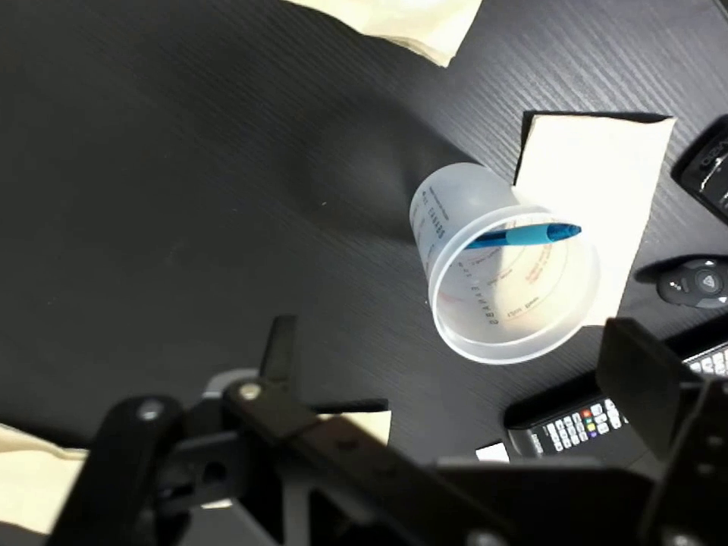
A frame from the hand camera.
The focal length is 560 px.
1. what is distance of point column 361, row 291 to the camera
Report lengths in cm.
41.2
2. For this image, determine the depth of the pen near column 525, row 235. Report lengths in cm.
29.7
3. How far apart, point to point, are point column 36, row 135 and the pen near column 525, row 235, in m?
0.286
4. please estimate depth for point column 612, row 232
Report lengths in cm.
41.3
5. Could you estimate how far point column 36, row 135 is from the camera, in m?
0.322
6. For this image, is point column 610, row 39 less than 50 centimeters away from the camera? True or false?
True.
